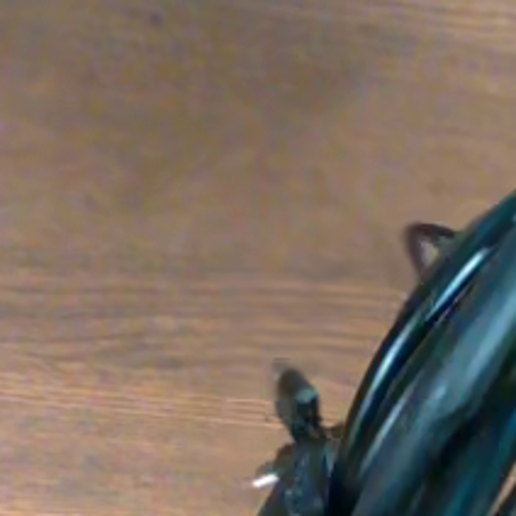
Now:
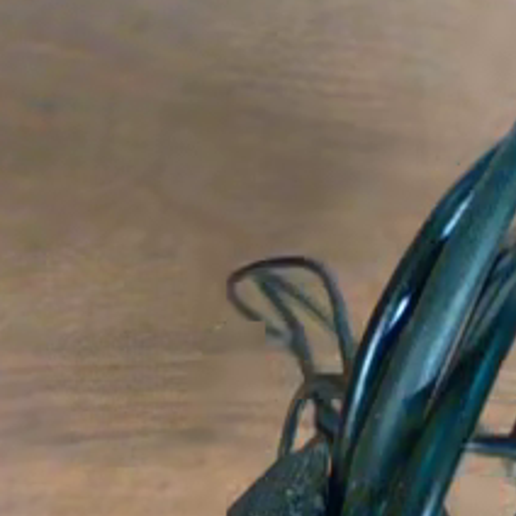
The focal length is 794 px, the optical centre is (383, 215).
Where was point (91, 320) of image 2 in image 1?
[197, 242]
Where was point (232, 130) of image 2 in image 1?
[346, 47]
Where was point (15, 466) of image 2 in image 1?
[120, 388]
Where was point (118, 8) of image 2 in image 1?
out of view
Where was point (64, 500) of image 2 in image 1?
[168, 426]
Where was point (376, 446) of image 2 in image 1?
on the gripper
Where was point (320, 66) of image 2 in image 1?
out of view
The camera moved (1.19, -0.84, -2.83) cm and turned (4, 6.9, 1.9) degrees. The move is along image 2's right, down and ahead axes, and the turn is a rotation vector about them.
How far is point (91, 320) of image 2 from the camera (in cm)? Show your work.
In image 1: (197, 242)
Lens distortion: small
Corrected for the turn = (197, 242) rotated by (-4, -6.9, -1.9) degrees = (93, 308)
Disparity in y = 308 - 320 = -12 px
Pixels from centre = 308 - 215 = 93 px
Depth = (focal length * move down - pixels from centre * move ahead) / disparity = (794 * (-0.84) - 93 * (-2.83)) / (-12) = (-666.96 - (-263.19)) / (-12) = -403.77 / (-12) = 33.6 cm
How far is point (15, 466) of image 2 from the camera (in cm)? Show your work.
In image 1: (120, 388)
Lens distortion: small
Corrected for the turn = (120, 388) rotated by (-4, -6.9, -1.9) degrees = (10, 468)
Disparity in x = 10 - 15 = -5 px, too small to triangulate
Depth: about 31.4 cm
